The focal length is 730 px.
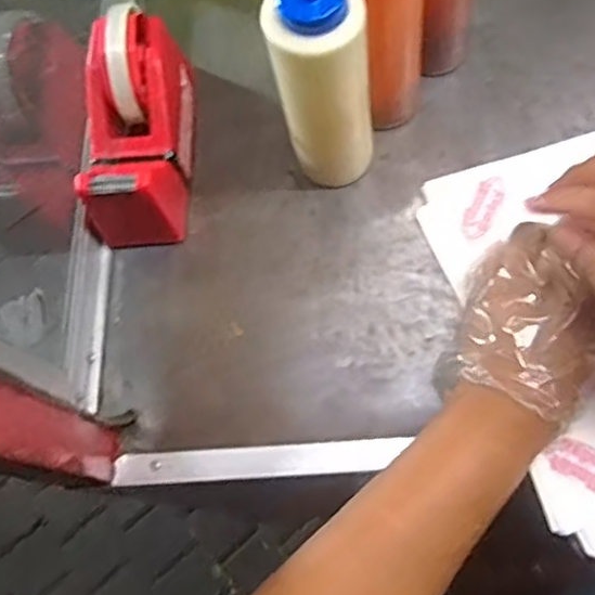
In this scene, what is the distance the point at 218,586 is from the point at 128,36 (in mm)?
1252

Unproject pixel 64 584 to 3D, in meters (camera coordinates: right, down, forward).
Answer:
(-0.429, 0.527, 1.510)

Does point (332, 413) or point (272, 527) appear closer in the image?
point (332, 413)

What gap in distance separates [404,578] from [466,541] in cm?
4.4

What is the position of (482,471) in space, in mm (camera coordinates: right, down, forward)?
(106, 98, 426)

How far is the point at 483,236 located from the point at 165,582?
3.981 feet

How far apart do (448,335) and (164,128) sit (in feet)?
0.828

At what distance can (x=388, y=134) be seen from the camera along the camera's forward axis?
56.7 centimetres

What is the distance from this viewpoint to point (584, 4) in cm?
57.7

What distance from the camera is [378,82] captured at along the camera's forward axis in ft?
1.629

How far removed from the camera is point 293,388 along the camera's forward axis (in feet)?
1.715

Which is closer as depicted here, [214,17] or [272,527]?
[214,17]

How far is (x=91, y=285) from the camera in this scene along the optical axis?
55.8 cm

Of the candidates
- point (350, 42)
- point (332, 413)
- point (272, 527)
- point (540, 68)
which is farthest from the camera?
point (272, 527)

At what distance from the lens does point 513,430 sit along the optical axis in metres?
0.430

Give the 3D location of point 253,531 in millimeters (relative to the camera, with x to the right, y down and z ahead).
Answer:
(-82, 455, 1545)

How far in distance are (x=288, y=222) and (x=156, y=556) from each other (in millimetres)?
1143

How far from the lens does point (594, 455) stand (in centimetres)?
46.5

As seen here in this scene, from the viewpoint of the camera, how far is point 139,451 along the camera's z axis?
0.527m

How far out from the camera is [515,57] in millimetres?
570

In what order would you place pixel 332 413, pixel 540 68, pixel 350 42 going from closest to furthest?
pixel 350 42 → pixel 332 413 → pixel 540 68

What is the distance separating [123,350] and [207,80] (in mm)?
229

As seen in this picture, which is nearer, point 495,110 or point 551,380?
point 551,380
